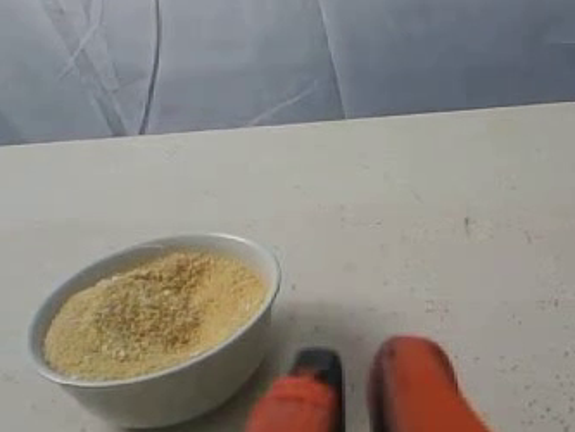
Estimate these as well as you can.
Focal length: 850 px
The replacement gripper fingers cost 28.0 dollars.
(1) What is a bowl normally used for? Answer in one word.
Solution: Holding
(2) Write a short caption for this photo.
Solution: Gripper near a filled white bowl
(3) Which sits closer to the camera, the point at 568,185 or the point at 102,190, in this frame?
Solution: point at 568,185
(4) Which is nearer to us in this shot, the point at 346,329 or the point at 266,120?
Solution: point at 346,329
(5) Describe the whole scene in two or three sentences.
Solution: A white bowl full of a coarse, yellowish-tan crumbly material sits on a pale, speckled tabletop. Two blurry orange-red gripper fingers, one with a dark tip, reach in from the bottom edge. Behind the table is a wrinkled grey-blue sheet or covering.
(6) Tell me the distance from the camera to the bowl seen at 175,382. Answer in cm. No need to be exact. Number only.
Solution: 38
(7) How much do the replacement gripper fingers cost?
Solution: 28.0 dollars
